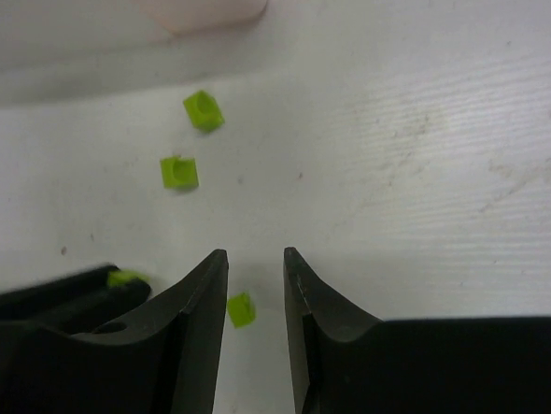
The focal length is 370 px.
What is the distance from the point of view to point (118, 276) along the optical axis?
183mm

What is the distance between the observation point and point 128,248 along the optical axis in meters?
0.220

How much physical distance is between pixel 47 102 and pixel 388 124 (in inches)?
8.48

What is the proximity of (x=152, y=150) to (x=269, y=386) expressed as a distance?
0.481ft

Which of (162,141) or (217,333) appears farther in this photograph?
(162,141)

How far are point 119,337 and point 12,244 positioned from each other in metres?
0.239

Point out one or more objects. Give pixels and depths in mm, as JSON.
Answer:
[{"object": "loose green brick", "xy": [240, 310], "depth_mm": 193}]

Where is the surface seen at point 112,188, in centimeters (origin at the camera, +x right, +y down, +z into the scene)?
(-10.0, -1.1, 22.3)

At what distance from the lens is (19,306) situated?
0.487 feet

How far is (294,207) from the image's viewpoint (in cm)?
19.1

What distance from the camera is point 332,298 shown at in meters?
0.091

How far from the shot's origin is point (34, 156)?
24.1 cm

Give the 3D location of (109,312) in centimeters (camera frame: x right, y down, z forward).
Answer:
(-7.5, 4.8, 16.4)

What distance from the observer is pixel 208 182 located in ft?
0.672

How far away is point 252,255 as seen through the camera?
197 millimetres

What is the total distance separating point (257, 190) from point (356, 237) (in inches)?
2.24

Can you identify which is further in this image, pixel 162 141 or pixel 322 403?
pixel 162 141

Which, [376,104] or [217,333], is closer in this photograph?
[217,333]
